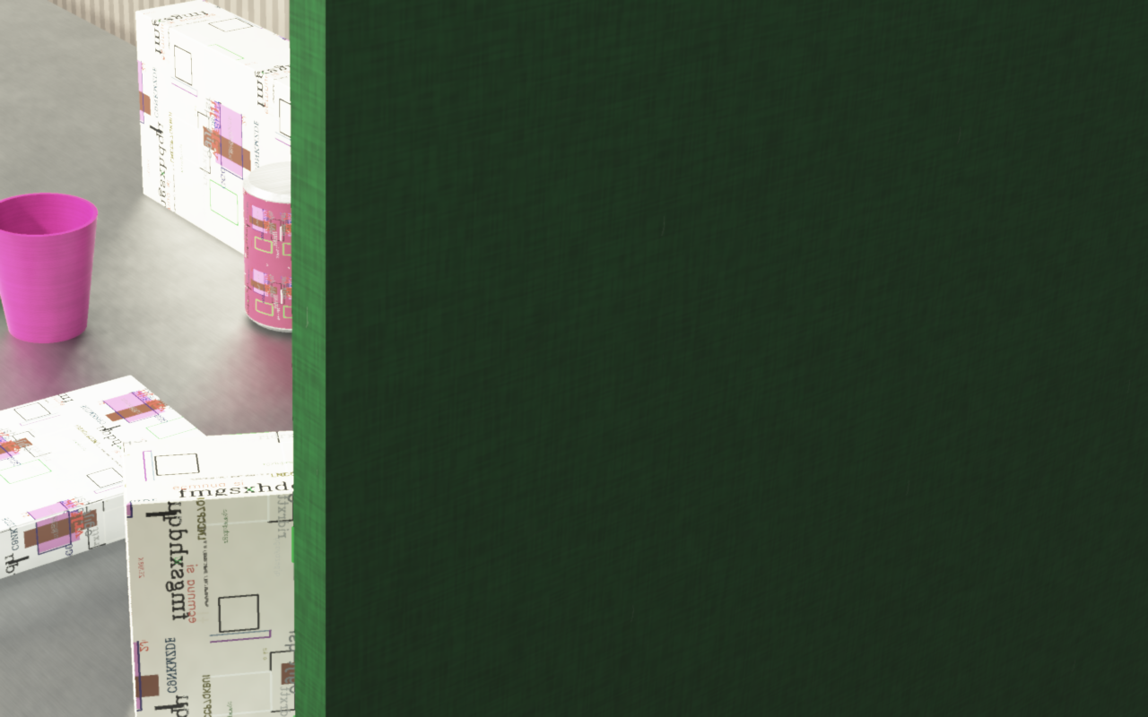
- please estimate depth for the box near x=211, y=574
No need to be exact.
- 103 cm
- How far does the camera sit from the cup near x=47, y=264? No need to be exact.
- 146 cm
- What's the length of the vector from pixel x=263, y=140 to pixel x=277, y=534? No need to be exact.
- 62 cm
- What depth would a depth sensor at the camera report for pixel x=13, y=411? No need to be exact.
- 134 cm
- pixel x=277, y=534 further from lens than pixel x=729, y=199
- yes
